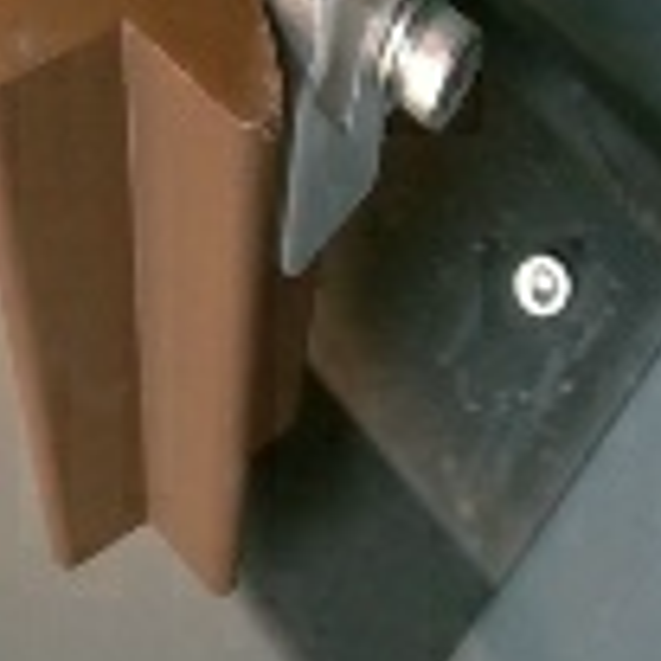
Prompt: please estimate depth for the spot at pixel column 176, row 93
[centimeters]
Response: 11.3

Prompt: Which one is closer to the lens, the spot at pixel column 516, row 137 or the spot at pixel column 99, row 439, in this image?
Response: spot at pixel column 99, row 439

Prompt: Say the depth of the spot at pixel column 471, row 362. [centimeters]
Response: 22.2

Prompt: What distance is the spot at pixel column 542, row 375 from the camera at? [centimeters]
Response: 21.6

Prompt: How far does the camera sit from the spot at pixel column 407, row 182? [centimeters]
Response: 22.5

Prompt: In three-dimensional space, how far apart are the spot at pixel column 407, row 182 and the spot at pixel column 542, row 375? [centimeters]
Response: 4.2

